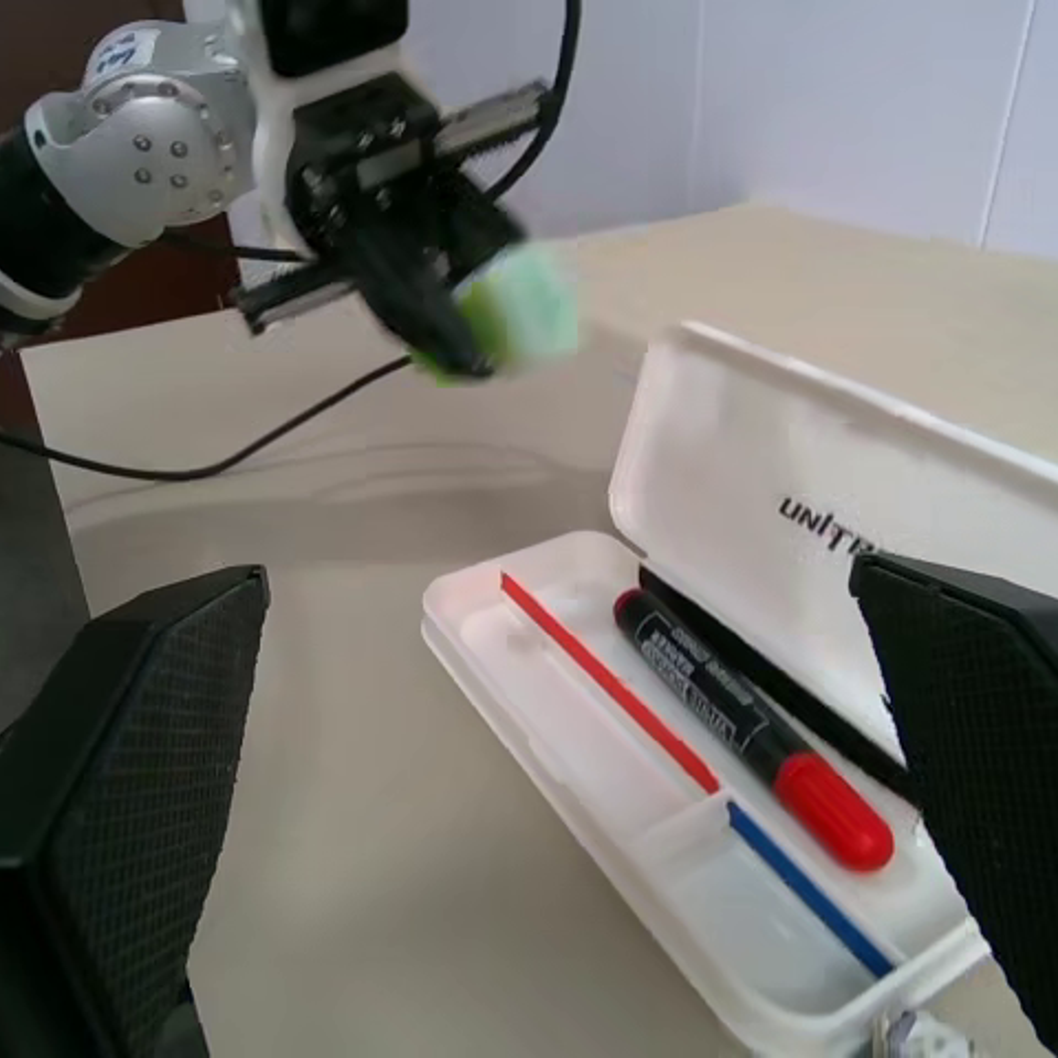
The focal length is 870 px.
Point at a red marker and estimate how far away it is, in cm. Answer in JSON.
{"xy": [803, 781], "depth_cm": 23.3}
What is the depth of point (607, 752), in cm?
26.5
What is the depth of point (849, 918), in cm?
20.3
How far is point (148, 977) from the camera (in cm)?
6.7
